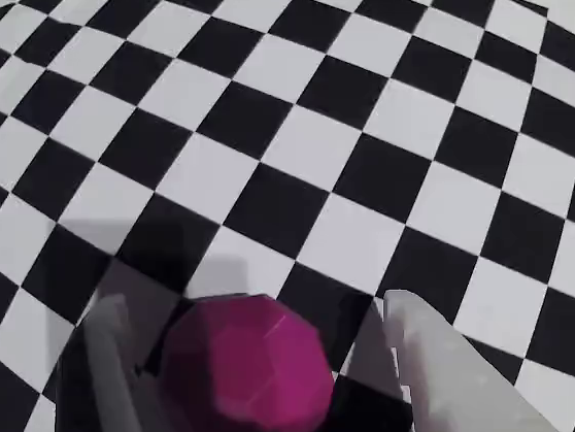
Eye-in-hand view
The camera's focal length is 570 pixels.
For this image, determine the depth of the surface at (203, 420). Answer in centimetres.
9.1 cm
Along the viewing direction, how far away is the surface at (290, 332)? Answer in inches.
3.9 in
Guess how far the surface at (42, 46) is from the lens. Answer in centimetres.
16.6 cm
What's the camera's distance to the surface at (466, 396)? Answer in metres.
0.080 m
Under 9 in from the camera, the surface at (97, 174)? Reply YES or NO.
YES
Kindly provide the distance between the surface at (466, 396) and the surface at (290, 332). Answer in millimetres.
33 mm
